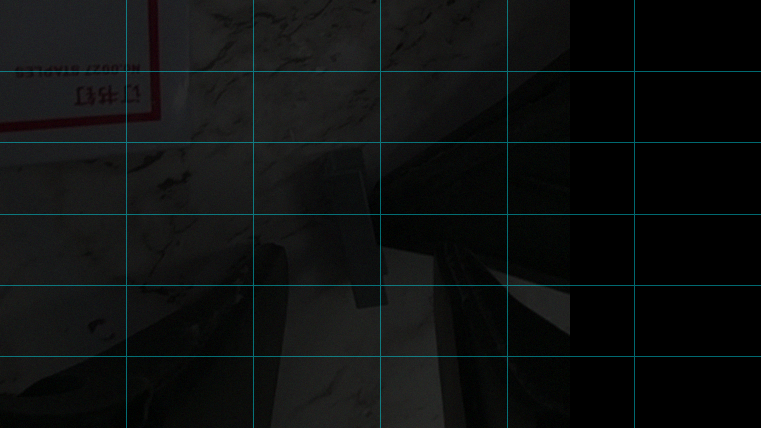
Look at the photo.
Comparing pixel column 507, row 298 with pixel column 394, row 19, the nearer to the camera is pixel column 507, row 298.
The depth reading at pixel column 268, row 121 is 15 cm.
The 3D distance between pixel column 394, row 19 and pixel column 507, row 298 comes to 8 cm.
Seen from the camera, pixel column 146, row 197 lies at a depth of 14 cm.
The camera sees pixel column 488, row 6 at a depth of 17 cm.
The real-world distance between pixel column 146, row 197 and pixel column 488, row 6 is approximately 10 cm.
